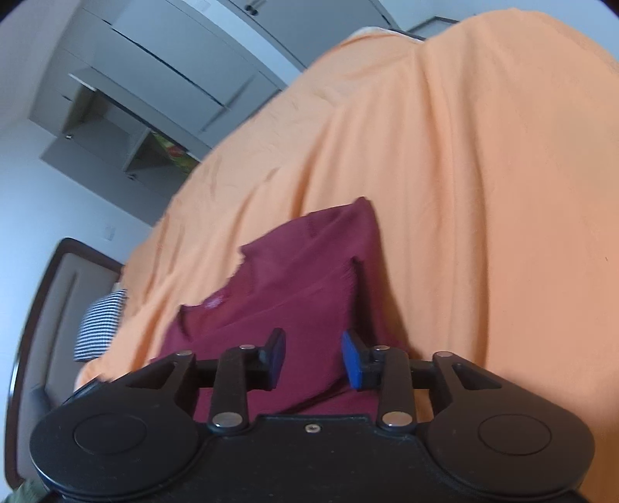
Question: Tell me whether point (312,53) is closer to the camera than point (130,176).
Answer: yes

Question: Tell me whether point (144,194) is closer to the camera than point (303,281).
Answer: no

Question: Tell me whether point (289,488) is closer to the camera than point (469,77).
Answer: yes

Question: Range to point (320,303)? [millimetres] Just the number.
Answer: 218

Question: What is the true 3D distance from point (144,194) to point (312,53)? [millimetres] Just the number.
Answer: 2100

